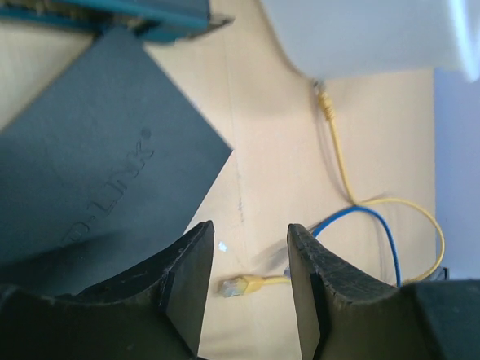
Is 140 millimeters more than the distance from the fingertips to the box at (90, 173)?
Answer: yep
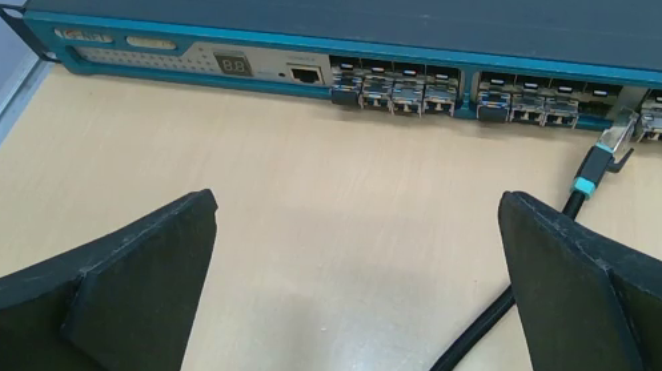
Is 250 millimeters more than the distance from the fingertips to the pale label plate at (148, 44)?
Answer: yep
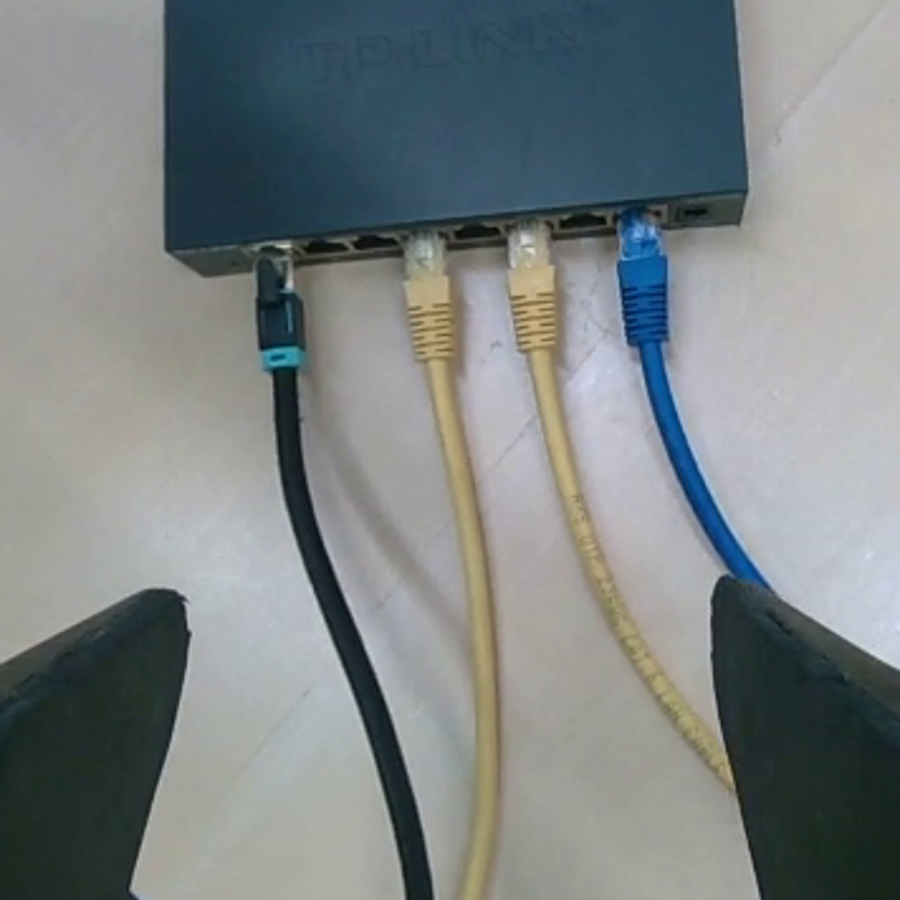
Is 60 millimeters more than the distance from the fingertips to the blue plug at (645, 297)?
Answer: nope
